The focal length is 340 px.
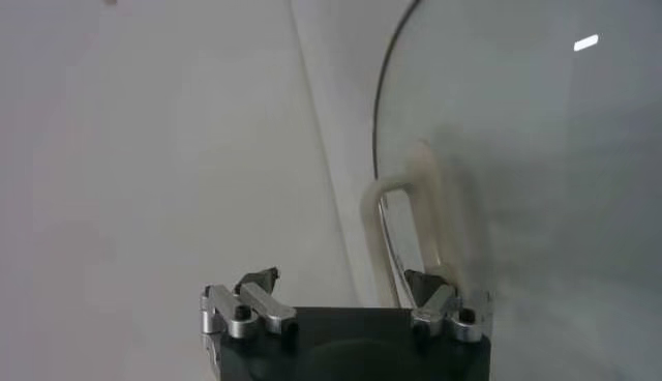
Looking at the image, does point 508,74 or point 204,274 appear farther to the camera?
point 204,274

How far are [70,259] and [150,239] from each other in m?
0.108

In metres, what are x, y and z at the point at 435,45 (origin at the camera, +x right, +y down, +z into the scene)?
(0.065, -0.092, 0.212)

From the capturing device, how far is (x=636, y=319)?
0.138 meters

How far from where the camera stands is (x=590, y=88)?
0.131 metres

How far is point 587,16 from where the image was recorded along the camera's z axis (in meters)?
0.126

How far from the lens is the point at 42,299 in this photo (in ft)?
1.548

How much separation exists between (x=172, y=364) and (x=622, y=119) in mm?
594

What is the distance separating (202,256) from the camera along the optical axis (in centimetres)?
51.2

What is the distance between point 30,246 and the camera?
0.466 meters

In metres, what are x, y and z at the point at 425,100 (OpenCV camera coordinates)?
(0.065, -0.064, 0.238)

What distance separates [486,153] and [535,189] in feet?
0.116

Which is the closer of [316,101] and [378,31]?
[378,31]

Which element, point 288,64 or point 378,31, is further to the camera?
point 288,64

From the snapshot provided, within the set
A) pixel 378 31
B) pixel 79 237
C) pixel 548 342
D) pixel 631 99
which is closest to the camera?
pixel 631 99

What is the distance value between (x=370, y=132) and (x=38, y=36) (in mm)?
471

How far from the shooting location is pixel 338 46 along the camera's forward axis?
1.209 feet

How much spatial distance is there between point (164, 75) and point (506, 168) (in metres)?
0.482

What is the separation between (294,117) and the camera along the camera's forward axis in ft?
1.746

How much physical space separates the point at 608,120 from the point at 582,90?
0.051 feet

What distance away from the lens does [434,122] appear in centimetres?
25.7

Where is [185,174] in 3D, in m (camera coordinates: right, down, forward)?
(-0.218, -0.026, 0.502)

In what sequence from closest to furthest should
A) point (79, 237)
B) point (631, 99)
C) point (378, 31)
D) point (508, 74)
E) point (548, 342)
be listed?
point (631, 99) < point (508, 74) < point (548, 342) < point (378, 31) < point (79, 237)
